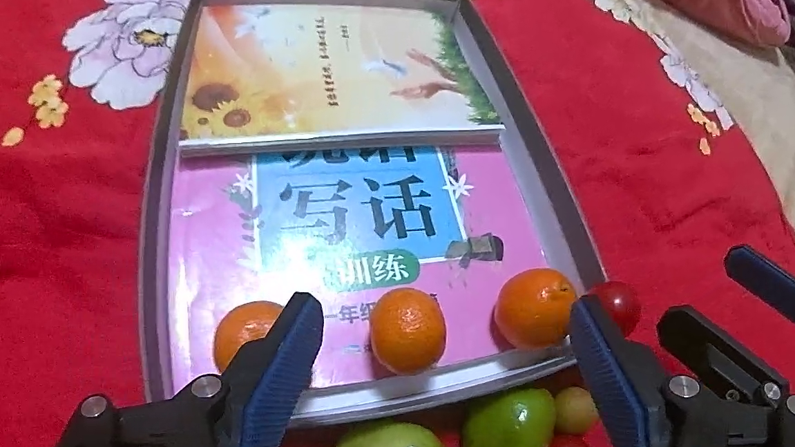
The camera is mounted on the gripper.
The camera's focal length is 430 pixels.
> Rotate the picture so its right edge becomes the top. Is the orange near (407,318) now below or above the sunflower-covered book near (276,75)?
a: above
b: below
a
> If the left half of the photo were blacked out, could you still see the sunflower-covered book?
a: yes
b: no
b
